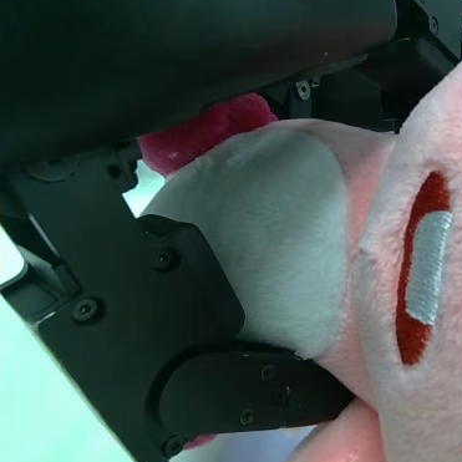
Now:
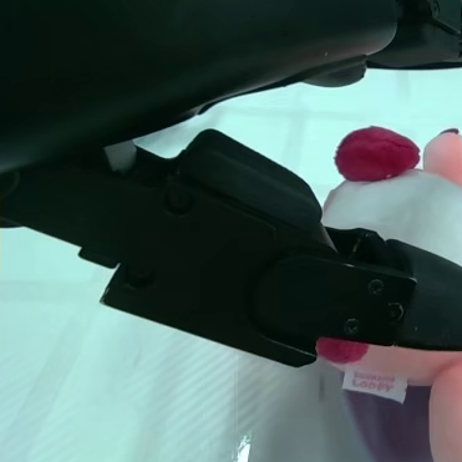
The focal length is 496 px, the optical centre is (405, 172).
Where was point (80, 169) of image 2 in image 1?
on the gripper
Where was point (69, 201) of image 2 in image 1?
on the gripper
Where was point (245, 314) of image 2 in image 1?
on the gripper
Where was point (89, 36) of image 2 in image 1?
on the gripper
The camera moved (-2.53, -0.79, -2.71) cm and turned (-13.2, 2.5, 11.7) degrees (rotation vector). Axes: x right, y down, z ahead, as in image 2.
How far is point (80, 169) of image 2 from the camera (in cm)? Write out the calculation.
Same point in image 1: it moves with the camera, so can't triangulate
Depth ~ 7.3 cm
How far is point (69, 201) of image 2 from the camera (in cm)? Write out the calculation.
Same point in image 1: it moves with the camera, so can't triangulate
Depth ~ 7.3 cm
